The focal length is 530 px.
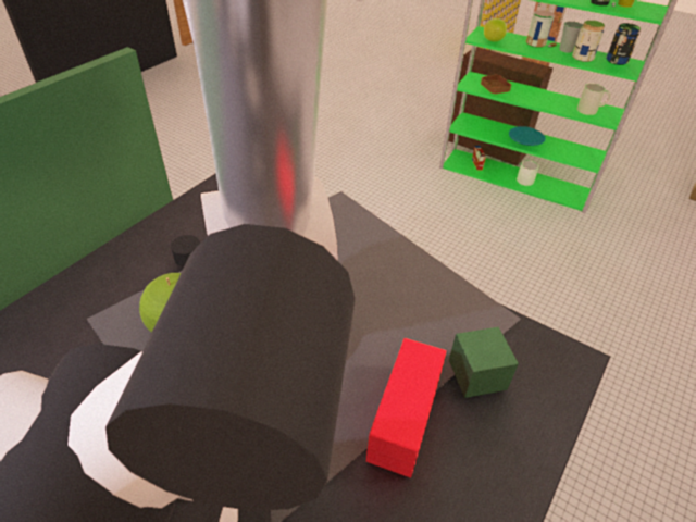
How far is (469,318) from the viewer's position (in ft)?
2.27

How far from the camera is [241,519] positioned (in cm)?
47.1

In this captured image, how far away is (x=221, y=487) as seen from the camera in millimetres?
261

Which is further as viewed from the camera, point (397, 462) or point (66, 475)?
point (397, 462)

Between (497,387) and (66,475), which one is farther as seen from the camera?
(497,387)

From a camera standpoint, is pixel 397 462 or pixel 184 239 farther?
pixel 184 239

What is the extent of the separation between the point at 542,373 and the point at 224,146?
0.46 meters

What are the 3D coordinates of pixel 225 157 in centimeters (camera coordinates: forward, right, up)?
(39.5, -9.1, 7.8)

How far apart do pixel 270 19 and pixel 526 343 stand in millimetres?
522

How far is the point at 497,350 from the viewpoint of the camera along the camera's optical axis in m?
0.59

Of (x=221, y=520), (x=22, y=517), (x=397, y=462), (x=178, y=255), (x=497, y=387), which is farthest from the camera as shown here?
(x=178, y=255)

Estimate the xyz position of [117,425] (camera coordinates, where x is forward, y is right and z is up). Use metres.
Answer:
(0.228, -0.099, -0.071)

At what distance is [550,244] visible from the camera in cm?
203.3

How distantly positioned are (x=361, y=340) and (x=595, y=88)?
5.791 ft

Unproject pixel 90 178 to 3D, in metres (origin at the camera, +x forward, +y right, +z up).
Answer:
(0.918, -0.446, 0.142)

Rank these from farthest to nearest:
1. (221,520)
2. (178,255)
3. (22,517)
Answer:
(178,255), (221,520), (22,517)

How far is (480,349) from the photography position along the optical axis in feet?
1.94

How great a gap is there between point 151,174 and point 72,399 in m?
0.80

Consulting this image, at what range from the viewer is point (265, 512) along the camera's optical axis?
0.48 meters

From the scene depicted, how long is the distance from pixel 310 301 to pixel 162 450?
0.314ft

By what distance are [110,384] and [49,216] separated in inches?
28.22

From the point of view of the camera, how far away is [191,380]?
217 millimetres

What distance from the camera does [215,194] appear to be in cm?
52.2
